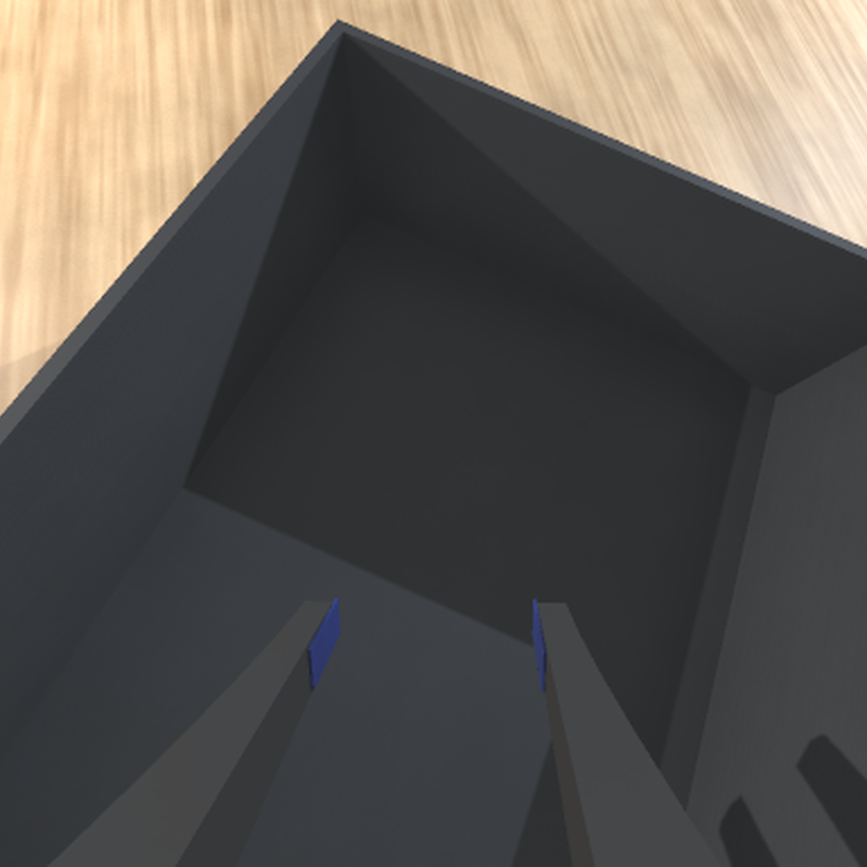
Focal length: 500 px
What depth would a depth sensor at the camera report for the bin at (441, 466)?
A) 12.7 inches B) 7.6 inches C) 21.5 inches D) 4.5 inches
Answer: B) 7.6 inches
What depth would a depth sensor at the camera report for the surface at (703, 48)?
A) 1.4 inches B) 2.9 inches C) 5.8 inches D) 11.7 inches
Answer: D) 11.7 inches
What depth would a depth sensor at the camera report for the surface at (822, 750)?
A) 3.2 inches B) 5.0 inches
Answer: B) 5.0 inches
The surface at (703, 48): lateral and vertical shift needed to align the TCP?
A) 5.6 inches right, 8.9 inches up B) 5.6 inches right, 8.9 inches down C) 5.6 inches left, 8.9 inches down D) 5.6 inches left, 8.9 inches up
Answer: A) 5.6 inches right, 8.9 inches up
